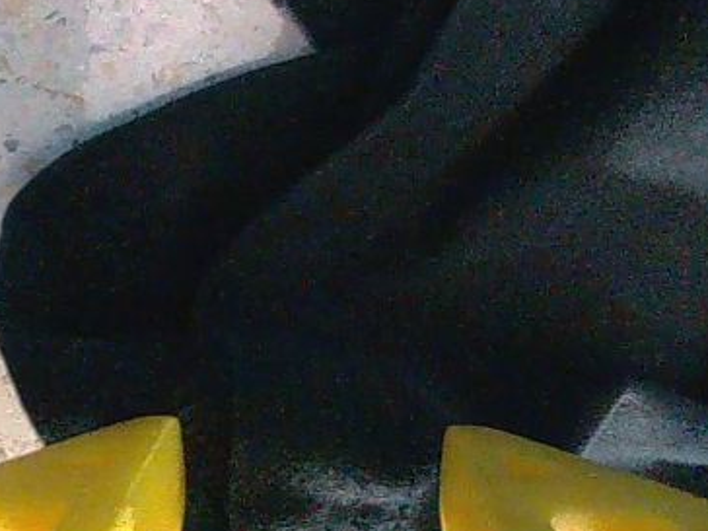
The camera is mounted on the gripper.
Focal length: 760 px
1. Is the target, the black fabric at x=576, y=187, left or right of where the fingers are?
right
